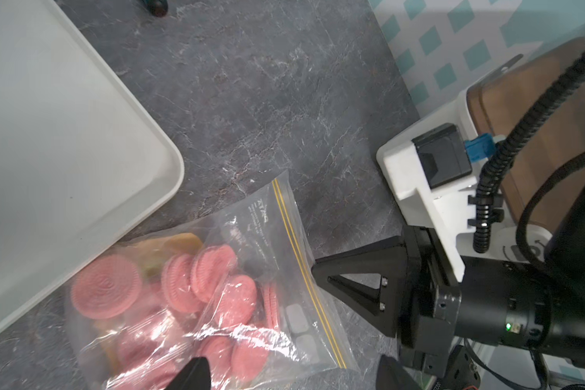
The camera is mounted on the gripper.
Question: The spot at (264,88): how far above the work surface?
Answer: 0 mm.

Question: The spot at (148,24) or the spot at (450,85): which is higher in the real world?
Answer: The spot at (450,85).

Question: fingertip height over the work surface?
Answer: 157 mm.

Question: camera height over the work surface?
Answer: 247 mm.

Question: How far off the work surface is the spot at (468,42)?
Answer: 83 mm.

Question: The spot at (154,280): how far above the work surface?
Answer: 18 mm.

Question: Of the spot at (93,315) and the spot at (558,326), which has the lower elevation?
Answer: The spot at (93,315).

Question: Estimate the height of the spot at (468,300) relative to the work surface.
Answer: 147 mm.

